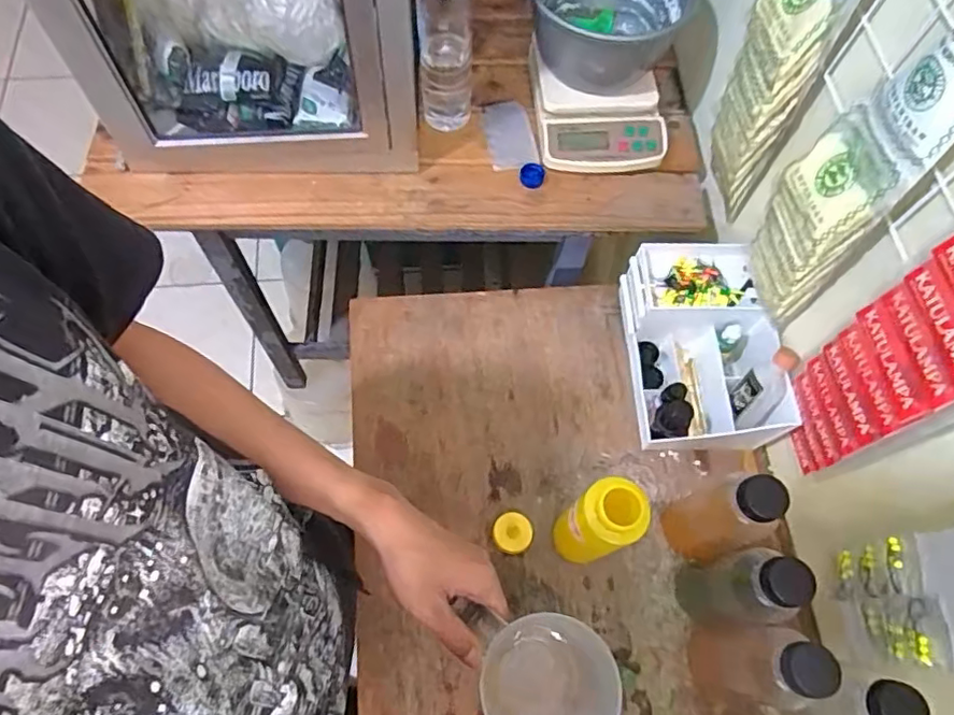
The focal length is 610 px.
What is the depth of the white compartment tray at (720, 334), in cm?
72.9
